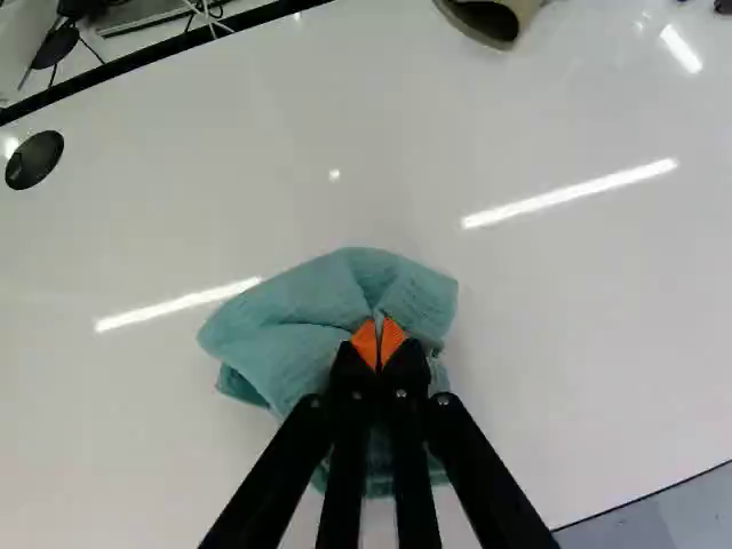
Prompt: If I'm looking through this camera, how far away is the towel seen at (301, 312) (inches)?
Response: approximately 7.7in

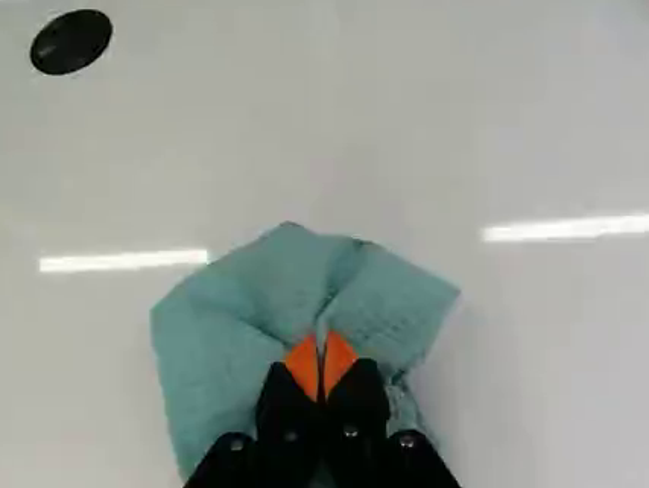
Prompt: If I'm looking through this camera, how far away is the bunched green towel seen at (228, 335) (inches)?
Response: approximately 6.4in

